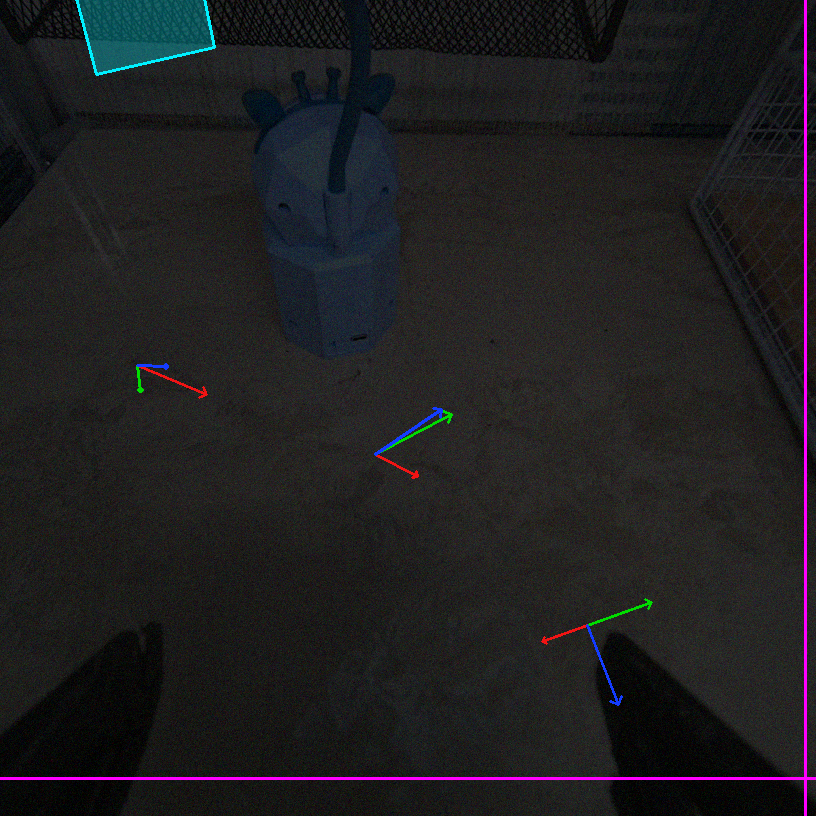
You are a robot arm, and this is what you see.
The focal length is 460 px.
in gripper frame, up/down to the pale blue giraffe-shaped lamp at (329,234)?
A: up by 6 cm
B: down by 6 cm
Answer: A
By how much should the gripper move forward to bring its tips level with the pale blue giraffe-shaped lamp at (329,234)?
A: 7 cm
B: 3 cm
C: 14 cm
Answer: C
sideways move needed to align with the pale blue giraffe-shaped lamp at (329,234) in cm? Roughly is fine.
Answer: Left by 2 cm.
